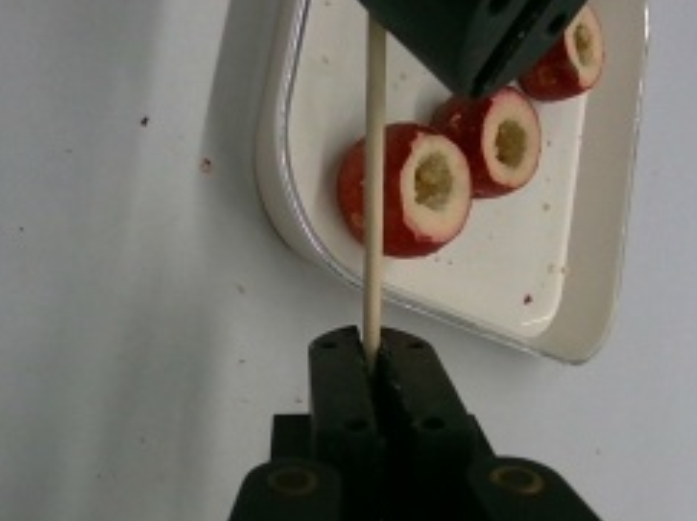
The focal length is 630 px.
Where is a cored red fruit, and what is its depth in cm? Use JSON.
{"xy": [565, 73], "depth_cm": 18.6}
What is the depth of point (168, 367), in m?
0.124
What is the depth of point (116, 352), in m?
0.117
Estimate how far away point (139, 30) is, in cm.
11.8
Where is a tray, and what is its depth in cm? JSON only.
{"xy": [519, 283], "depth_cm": 20.3}
